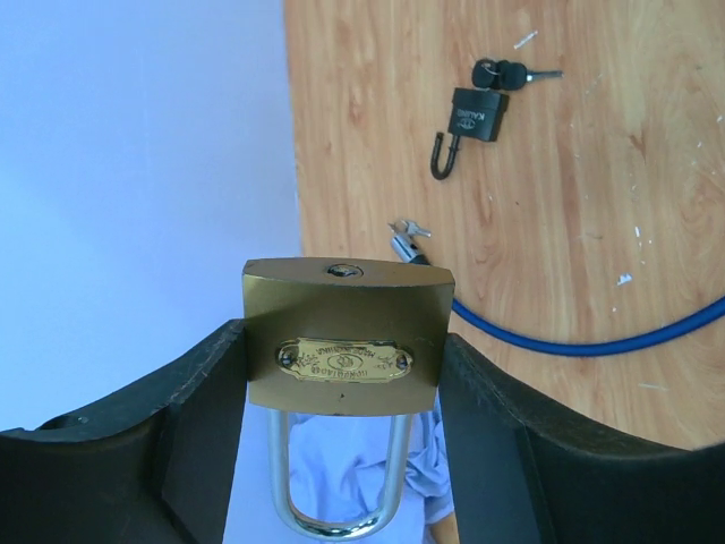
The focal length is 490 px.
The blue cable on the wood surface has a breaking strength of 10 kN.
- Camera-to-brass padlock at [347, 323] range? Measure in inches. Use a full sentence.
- The brass padlock at [347, 323] appears at a camera distance of 5.1 in.
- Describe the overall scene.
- A gripper with dark fingers is holding a lock upside down in the foreground. Behind it is a wood-grain surface with another lock, some keys and a blue cable on it, plus small white scraps. A plain pale area fills the left side, and some light blue cloth is bunched up near the bottom.
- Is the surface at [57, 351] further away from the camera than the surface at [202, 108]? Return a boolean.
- False
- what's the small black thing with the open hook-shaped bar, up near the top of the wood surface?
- an open black padlock
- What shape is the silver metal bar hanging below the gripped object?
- It's a long U shape, with the curved end at the bottom.
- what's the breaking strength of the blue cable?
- 10 kN
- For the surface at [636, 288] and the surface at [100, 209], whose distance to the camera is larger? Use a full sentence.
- Out of the surface at [636, 288] and the surface at [100, 209], the one further from the camera is the surface at [100, 209].
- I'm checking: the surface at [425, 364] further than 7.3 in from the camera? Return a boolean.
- False
